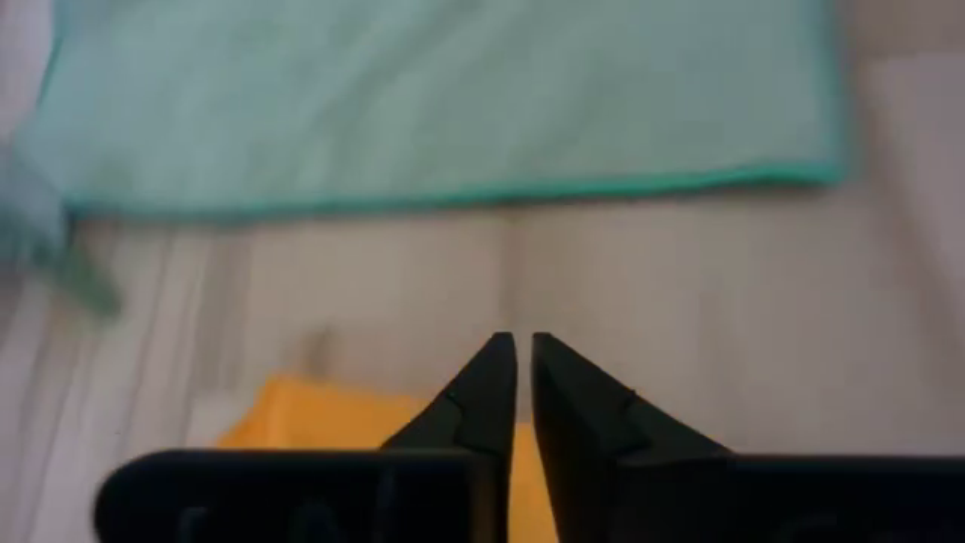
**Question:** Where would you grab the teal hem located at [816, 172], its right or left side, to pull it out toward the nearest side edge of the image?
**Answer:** right

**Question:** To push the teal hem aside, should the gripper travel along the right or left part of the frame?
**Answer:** right

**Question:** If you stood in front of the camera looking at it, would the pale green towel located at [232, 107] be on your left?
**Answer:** no

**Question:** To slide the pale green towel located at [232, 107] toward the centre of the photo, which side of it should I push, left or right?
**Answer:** left

